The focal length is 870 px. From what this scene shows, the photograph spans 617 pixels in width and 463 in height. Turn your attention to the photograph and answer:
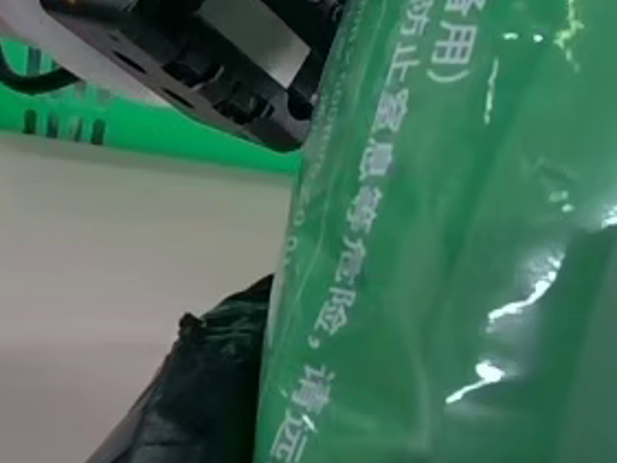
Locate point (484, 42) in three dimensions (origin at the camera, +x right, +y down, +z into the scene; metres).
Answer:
(0.012, -0.012, 0.056)

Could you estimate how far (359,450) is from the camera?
0.192ft

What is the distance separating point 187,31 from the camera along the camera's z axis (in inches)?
4.75

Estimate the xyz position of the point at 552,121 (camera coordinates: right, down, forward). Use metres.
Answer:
(0.016, -0.007, 0.055)

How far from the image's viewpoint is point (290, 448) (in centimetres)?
6.1

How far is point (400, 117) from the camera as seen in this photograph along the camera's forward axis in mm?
59

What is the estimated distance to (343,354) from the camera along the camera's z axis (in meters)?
0.06

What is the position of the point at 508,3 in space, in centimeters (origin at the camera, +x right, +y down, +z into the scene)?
(1.3, -1.5, 5.6)

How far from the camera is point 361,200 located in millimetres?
60

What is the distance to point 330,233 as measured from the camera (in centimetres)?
6.2

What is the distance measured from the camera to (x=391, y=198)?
0.06 m

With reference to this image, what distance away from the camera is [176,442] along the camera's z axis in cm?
6.7
